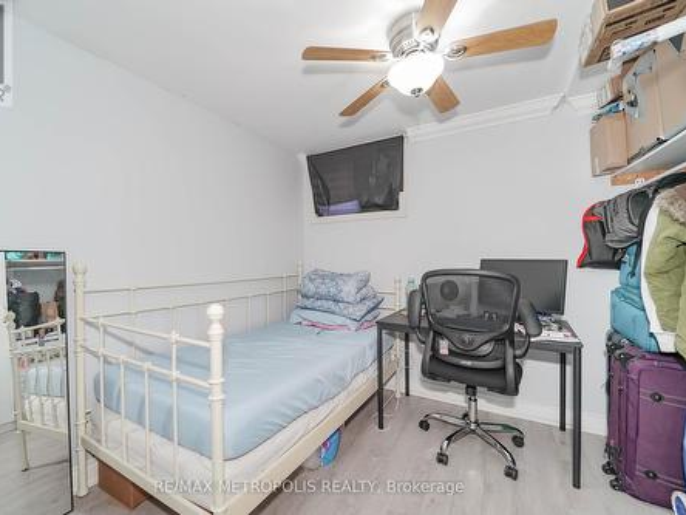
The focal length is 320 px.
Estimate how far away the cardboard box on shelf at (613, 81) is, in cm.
191.3
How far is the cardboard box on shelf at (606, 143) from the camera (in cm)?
192.5
